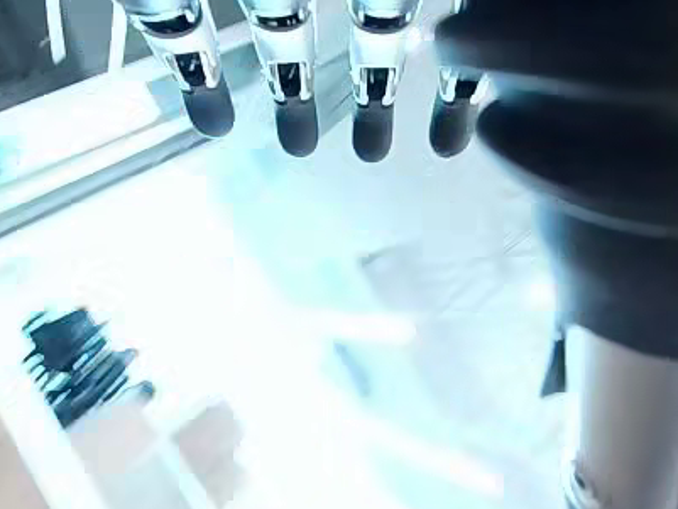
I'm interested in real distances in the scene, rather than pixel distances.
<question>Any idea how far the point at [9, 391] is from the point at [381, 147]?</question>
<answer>12.4cm.</answer>
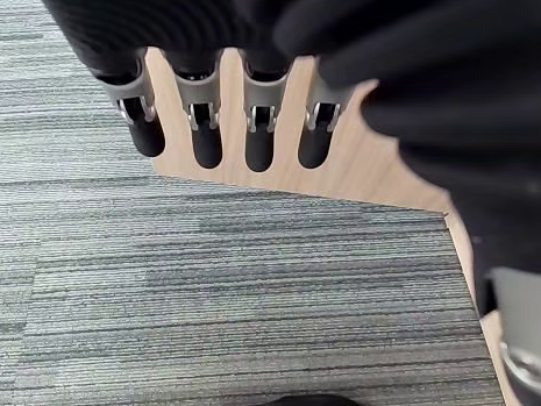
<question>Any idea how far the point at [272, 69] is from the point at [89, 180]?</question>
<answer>51.1cm.</answer>
